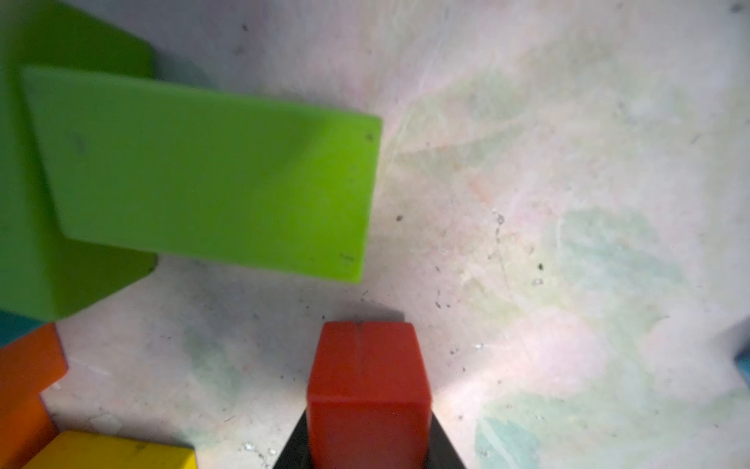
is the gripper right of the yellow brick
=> yes
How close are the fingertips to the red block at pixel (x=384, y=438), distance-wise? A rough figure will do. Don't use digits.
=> three centimetres
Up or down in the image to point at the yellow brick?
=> down
